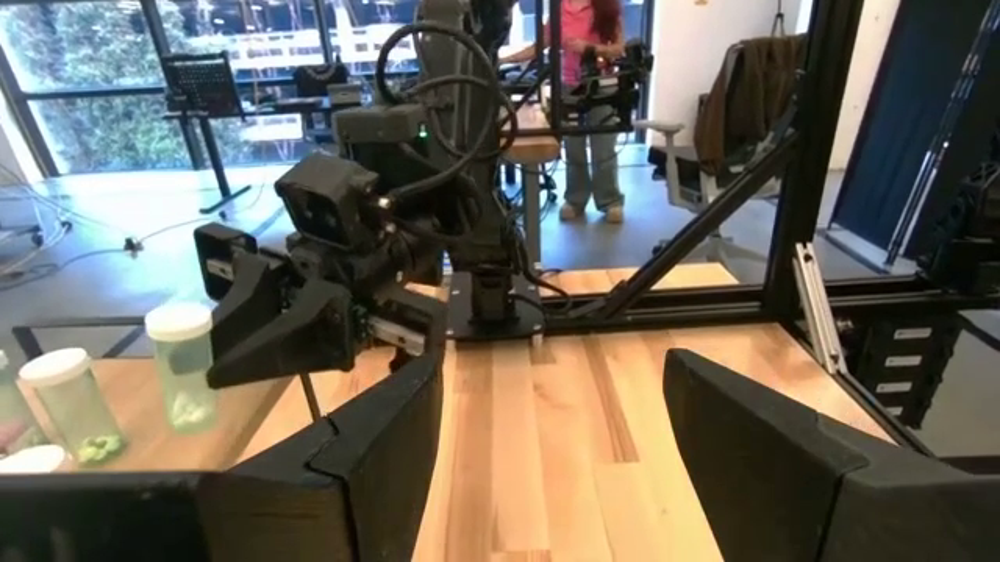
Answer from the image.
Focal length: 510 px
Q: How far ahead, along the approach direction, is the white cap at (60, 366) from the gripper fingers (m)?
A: 0.130 meters
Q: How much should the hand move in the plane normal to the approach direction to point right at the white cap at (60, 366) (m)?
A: 0.240 meters to the left, 0.071 meters down
